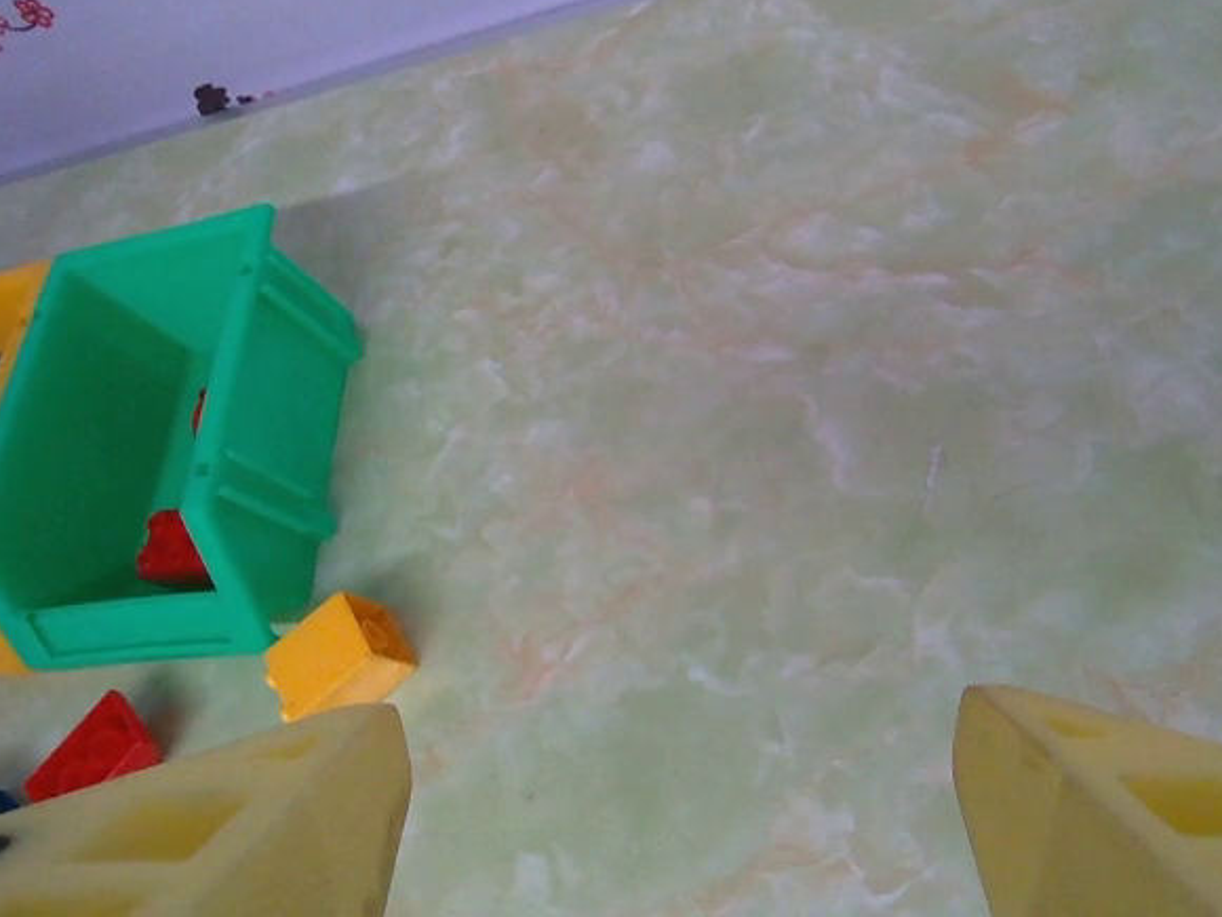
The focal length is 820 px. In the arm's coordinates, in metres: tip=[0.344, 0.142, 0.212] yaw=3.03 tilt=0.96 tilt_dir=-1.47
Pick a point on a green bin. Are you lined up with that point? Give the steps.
Green bin: pixel (159, 317)
Where the gripper would land if lowered vertically: (863, 807)
Error right in the image ≈ -0.310 m
Error up in the image ≈ 0.226 m
Image right, in the arm's axes = (cos(yaw), sin(yaw)) = (cos(3.03), sin(3.03)) = (-0.994, 0.111)
Image up, in the arm's axes = (-sin(yaw), cos(yaw)) = (-0.111, -0.994)
Move = error right × image right + error up × image up = -0.310 × (-0.994, 0.111) + 0.226 × (-0.111, -0.994) = (0.283, -0.259) m
Goal = tip + move = (0.344, 0.142) + (0.283, -0.259) = (0.627, -0.117) m
Distance to move = √(0.283² + (-0.259)²) = 0.384 m
Lined up (within 0.02 m)? 0.384 ≥ 0.02, so no
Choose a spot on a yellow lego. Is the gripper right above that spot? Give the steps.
Yellow lego: pixel (346, 654)
Where the gripper would land if lowered vertically: (863, 807)
Error right in the image ≈ -0.176 m
Error up in the image ≈ 0.054 m
Image right, in the arm's axes = (cos(yaw), sin(yaw)) = (cos(3.03), sin(3.03)) = (-0.994, 0.111)
Image up, in the arm's axes = (-sin(yaw), cos(yaw)) = (-0.111, -0.994)
Move = error right × image right + error up × image up = -0.176 × (-0.994, 0.111) + 0.054 × (-0.111, -0.994) = (0.169, -0.073) m
Goal = tip + move = (0.344, 0.142) + (0.169, -0.073) = (0.513, 0.069) m
Distance to move = √(0.169² + (-0.073)²) = 0.184 m
Lined up (within 0.02 m)? 0.184 ≥ 0.02, so no
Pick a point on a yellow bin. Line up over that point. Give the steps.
Yellow bin: pixel (13, 289)
Where the gripper would land if lowered vertically: (863, 807)
Error right in the image ≈ -0.354 m
Error up in the image ≈ 0.224 m
Image right, in the arm's axes = (cos(yaw), sin(yaw)) = (cos(3.03), sin(3.03)) = (-0.994, 0.111)
Image up, in the arm's axes = (-sin(yaw), cos(yaw)) = (-0.111, -0.994)
Move = error right × image right + error up × image up = -0.354 × (-0.994, 0.111) + 0.224 × (-0.111, -0.994) = (0.327, -0.262) m
Goal = tip + move = (0.344, 0.142) + (0.327, -0.262) = (0.671, -0.120) m
Distance to move = √(0.327² + (-0.262)²) = 0.419 m
Lined up to begin with (within 0.02 m)? 0.419 ≥ 0.02, so no
